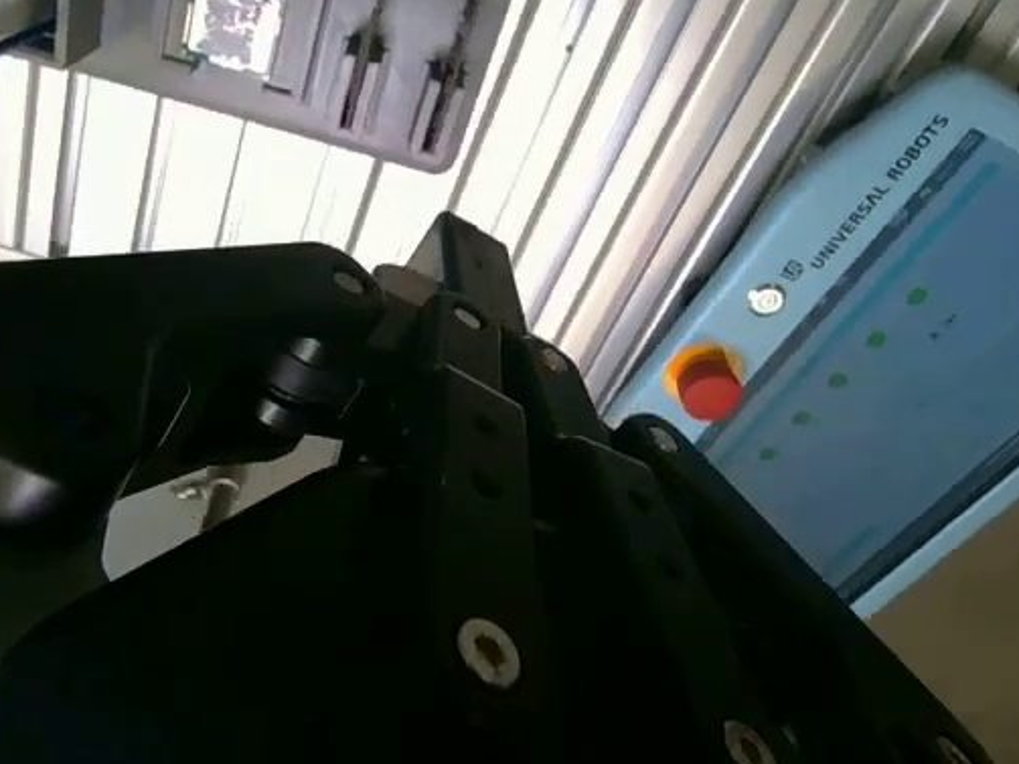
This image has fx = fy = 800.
depth to the red button at 710,390: 14.7 inches
true width of the red button at 710,390: 1.1 inches
